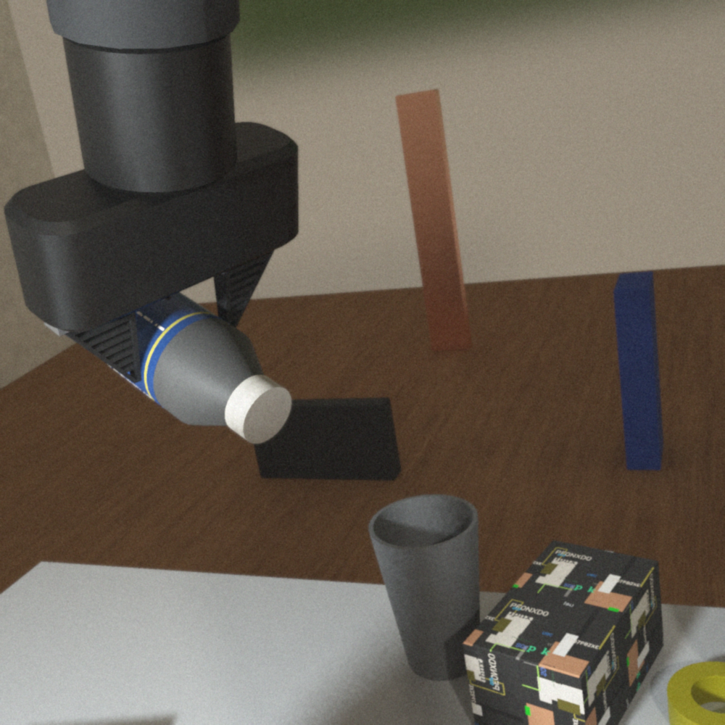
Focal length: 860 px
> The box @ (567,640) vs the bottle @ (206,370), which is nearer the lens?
bottle
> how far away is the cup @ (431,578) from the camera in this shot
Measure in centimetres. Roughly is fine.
54
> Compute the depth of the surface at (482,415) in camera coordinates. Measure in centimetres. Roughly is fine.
308
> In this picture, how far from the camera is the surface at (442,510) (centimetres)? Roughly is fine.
60
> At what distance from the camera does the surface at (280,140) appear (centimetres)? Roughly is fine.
40
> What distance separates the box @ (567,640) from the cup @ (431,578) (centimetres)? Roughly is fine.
9
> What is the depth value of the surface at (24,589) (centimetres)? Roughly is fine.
79
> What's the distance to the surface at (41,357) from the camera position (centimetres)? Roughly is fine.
487
